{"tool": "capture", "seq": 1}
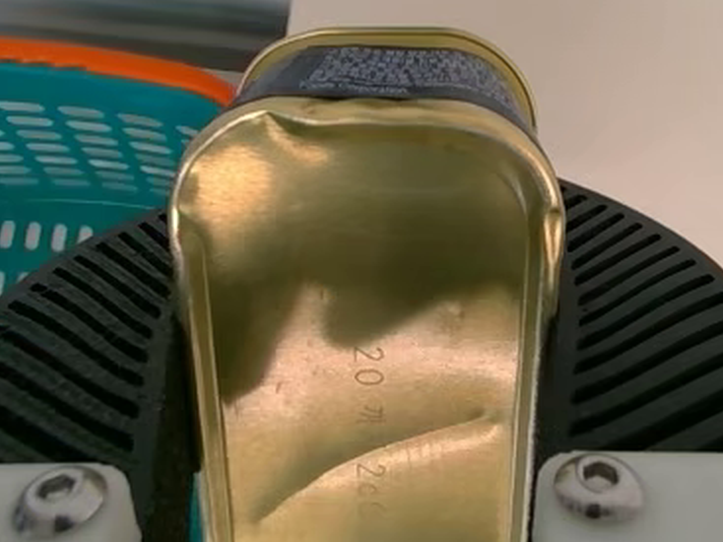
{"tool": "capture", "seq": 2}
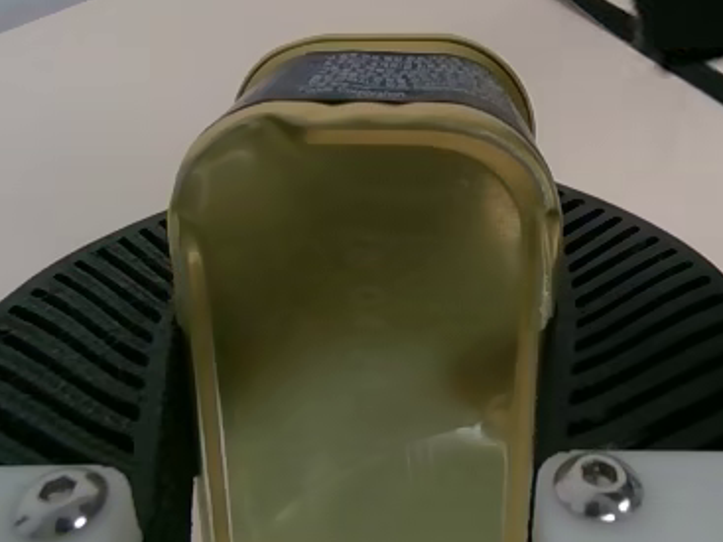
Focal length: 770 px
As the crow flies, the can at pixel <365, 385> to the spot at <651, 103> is 36.1 cm.
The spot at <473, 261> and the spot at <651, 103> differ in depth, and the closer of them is the spot at <473, 261>.
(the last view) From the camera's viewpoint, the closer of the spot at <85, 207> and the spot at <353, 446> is the spot at <353, 446>.
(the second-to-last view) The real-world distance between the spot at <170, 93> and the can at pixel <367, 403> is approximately 34.9 cm.
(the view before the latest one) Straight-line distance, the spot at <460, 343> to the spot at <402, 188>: 2.3 cm.
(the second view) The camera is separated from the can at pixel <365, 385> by 10.8 cm.
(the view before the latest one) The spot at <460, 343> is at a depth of 10.2 cm.
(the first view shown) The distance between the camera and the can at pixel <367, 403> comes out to 10.7 cm.
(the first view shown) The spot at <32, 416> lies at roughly 8.7 cm from the camera.
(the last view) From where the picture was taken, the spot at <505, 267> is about 9.9 cm away.
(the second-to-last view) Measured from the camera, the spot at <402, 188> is 9.5 cm away.
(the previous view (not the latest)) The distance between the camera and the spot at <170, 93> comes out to 42.0 cm.
